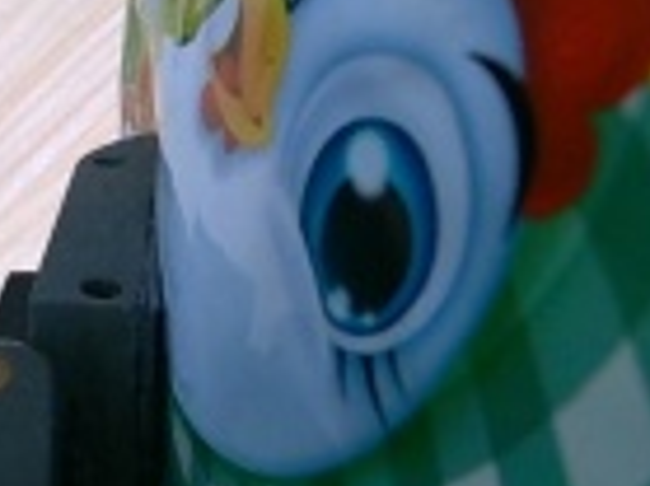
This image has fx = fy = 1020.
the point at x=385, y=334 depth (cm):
6.7
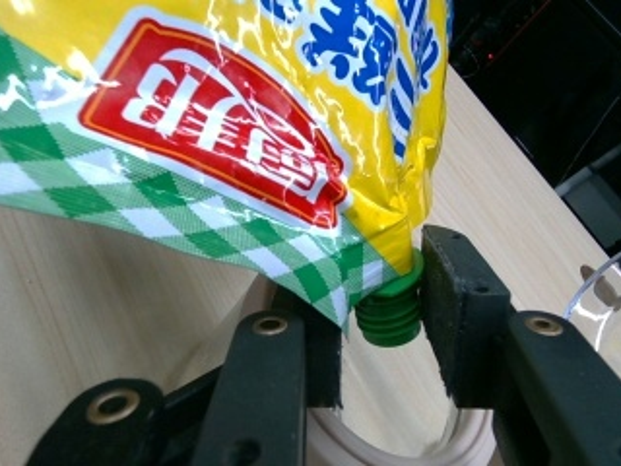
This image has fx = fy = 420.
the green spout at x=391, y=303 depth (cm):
9.1
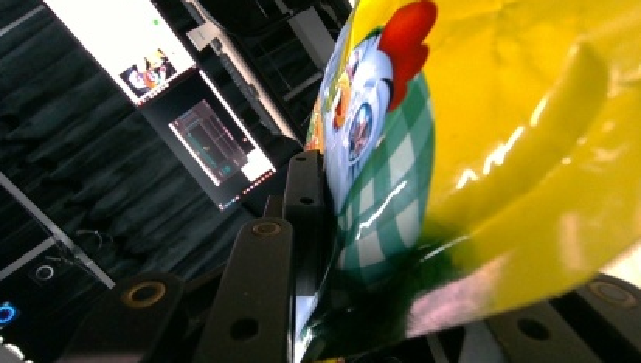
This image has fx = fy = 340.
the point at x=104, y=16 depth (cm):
146.8
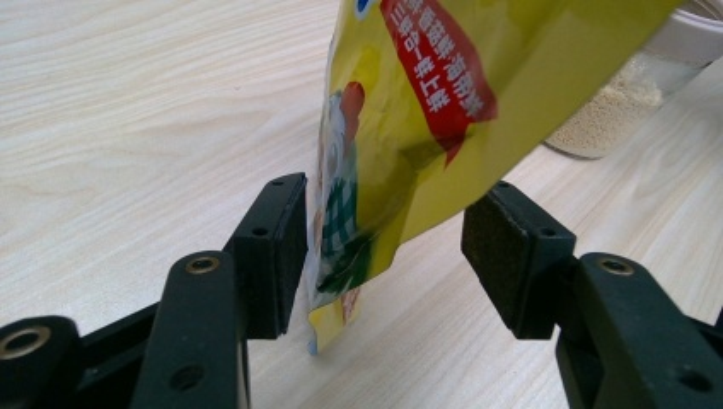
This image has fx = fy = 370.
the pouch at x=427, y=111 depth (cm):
6.4
